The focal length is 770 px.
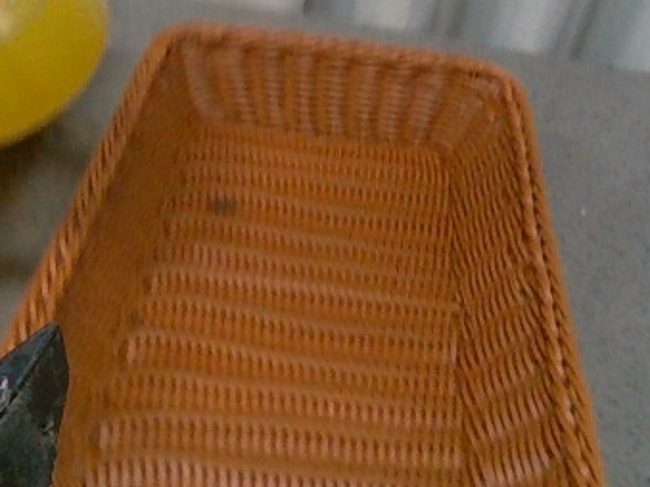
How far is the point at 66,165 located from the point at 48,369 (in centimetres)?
41.6

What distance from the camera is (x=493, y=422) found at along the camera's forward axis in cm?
36.1

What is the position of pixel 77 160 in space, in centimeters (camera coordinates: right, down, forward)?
(-16.0, -5.4, 48.6)

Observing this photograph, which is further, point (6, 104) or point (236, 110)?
point (236, 110)

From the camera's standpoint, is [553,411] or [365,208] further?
[365,208]

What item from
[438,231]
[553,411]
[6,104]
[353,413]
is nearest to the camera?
[6,104]

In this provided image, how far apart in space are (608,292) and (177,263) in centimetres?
25.7

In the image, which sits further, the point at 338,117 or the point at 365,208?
the point at 338,117

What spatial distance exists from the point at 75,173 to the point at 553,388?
1.019 feet

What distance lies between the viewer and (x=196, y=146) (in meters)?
0.49

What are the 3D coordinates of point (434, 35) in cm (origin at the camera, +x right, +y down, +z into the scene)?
(9.8, -18.7, 67.6)

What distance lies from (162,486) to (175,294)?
10.7 centimetres

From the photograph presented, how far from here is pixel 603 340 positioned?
0.44 m

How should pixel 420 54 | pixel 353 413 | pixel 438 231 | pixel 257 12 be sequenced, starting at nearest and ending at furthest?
pixel 353 413, pixel 438 231, pixel 420 54, pixel 257 12

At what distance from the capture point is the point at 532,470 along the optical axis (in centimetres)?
33.0

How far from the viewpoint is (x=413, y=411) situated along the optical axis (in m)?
0.38

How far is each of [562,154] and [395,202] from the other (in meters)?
0.16

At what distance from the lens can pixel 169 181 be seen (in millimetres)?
457

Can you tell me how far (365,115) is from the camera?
1.691 feet

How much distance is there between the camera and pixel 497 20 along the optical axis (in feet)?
2.20

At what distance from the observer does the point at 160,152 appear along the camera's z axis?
0.45m

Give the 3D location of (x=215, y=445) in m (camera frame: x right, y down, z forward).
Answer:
(-0.049, 0.089, 0.348)

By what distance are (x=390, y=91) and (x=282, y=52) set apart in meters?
0.08
